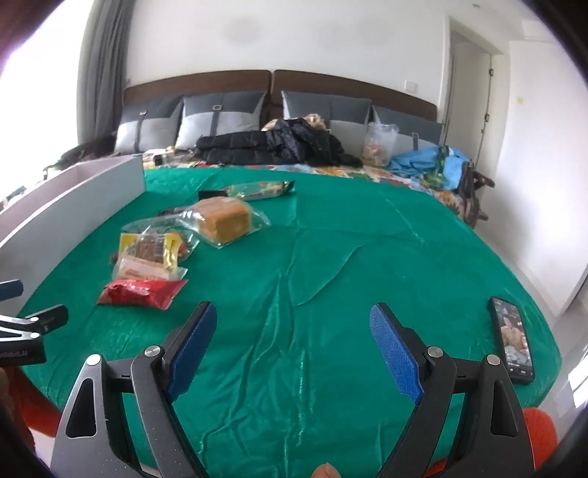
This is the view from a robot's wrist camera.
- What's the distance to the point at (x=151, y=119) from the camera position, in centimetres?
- 116 centimetres
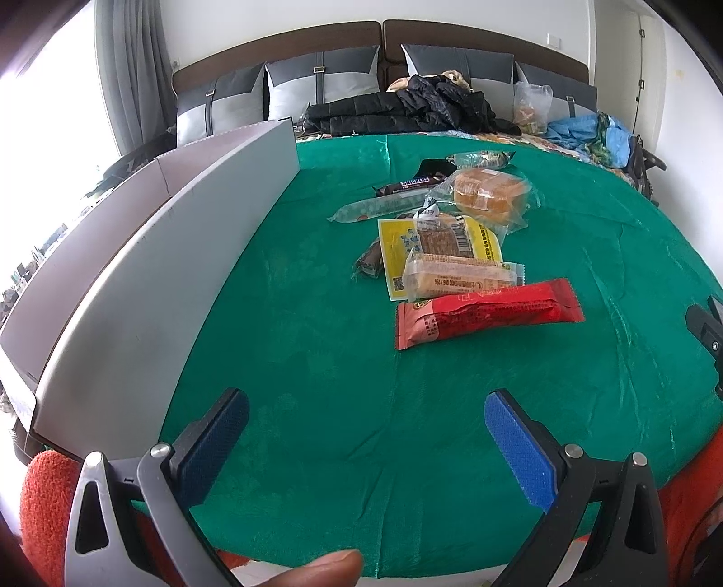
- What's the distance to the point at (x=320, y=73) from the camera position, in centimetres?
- 92 centimetres
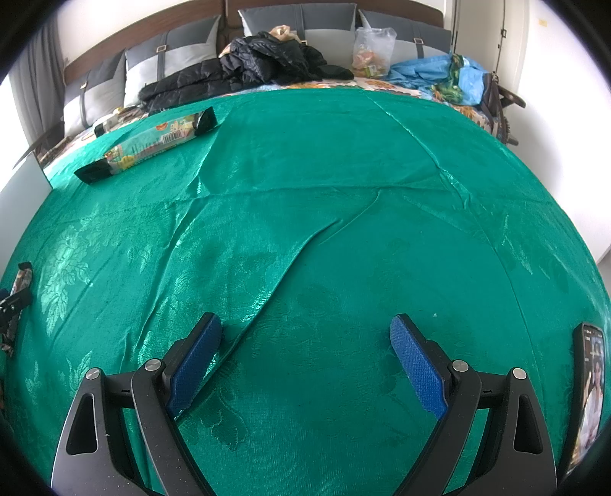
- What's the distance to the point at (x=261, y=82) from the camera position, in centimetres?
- 66 centimetres
